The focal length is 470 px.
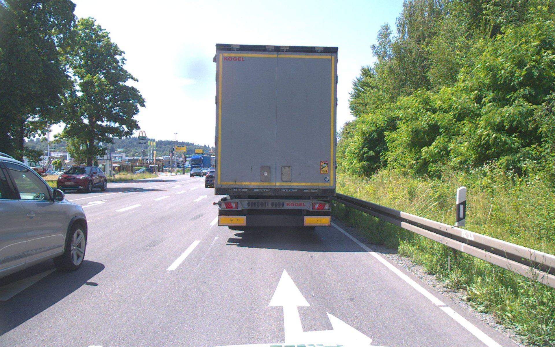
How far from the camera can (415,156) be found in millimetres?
24506

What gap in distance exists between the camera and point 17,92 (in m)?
30.3

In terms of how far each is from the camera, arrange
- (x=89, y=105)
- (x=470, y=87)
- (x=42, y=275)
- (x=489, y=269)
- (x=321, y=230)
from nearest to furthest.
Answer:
(x=489, y=269) → (x=42, y=275) → (x=321, y=230) → (x=470, y=87) → (x=89, y=105)

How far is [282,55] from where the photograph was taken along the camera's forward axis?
9640mm

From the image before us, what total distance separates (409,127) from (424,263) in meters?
13.5

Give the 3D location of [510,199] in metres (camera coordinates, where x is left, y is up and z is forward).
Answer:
(-5.47, -0.65, 11.17)

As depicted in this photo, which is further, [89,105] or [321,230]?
[89,105]

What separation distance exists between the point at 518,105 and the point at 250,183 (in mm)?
8467

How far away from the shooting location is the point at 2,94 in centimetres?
2952

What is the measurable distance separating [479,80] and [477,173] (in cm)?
315

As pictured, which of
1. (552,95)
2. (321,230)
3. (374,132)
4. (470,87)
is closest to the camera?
(321,230)

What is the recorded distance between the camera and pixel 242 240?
400 inches

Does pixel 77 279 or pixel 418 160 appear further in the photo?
pixel 418 160

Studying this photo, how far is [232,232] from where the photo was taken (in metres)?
11.7

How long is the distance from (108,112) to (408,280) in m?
53.3

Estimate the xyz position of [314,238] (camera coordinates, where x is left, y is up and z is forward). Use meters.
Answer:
(-0.74, -1.45, 10.54)

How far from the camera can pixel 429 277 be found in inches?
273

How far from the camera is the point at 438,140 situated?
19659 mm

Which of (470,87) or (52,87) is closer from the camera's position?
(470,87)

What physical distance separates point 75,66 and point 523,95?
5634 cm

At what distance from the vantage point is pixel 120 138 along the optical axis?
201ft

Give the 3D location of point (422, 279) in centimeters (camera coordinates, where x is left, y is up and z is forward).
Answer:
(-202, -149, 672)

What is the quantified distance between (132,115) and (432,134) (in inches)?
1713
